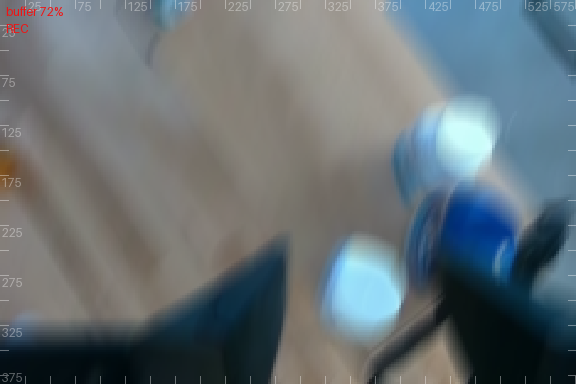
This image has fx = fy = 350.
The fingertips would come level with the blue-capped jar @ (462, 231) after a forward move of nine centimetres.
